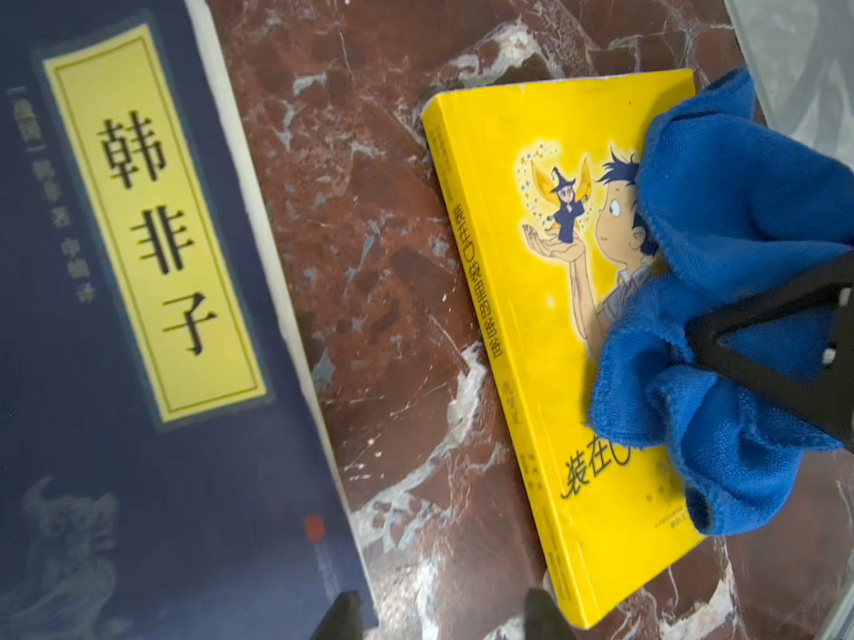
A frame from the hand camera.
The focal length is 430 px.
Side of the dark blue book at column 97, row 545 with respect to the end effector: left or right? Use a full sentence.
Measured against the claw, the dark blue book at column 97, row 545 lies left.
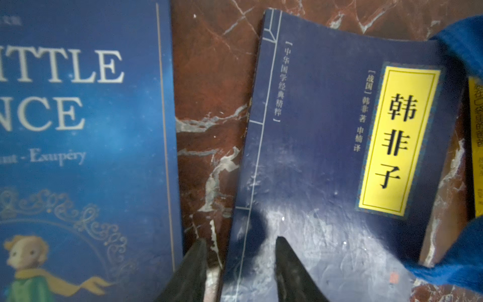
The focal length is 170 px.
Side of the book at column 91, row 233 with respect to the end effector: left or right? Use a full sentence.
Measured against the claw, the book at column 91, row 233 lies left.
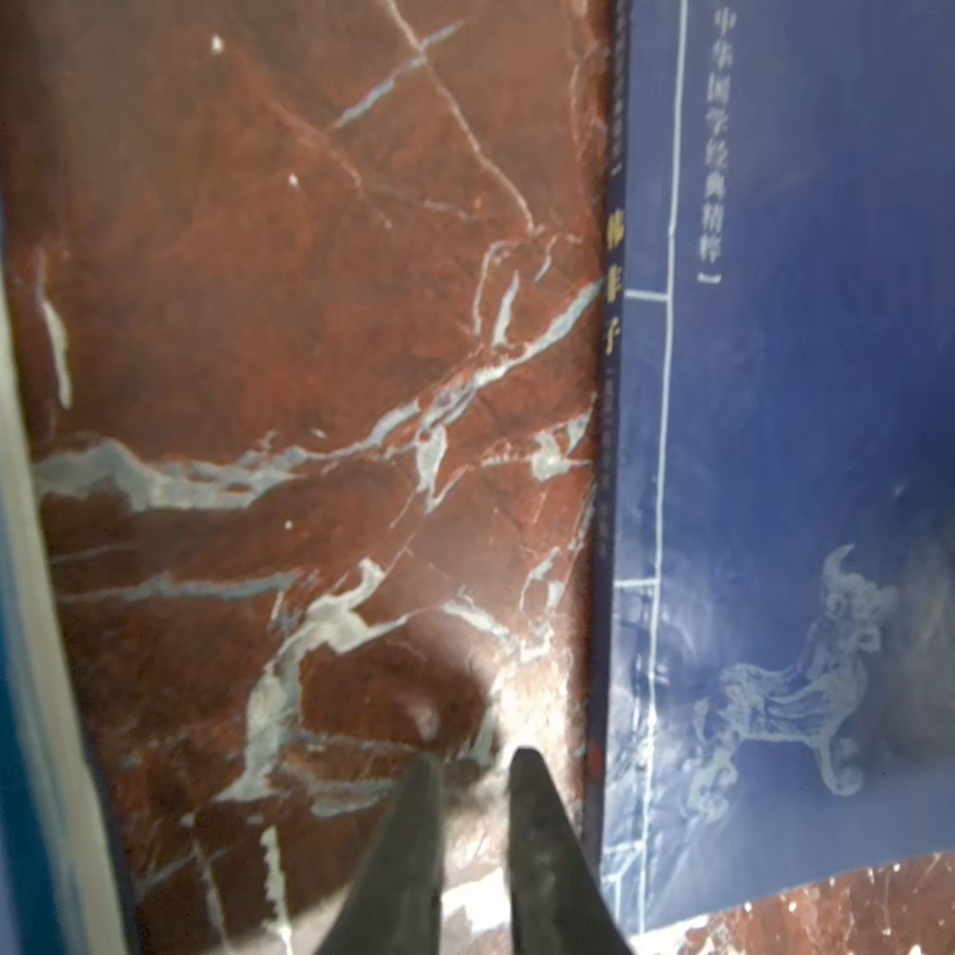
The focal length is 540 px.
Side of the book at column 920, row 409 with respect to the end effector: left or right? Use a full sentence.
Measured against the claw, the book at column 920, row 409 lies right.
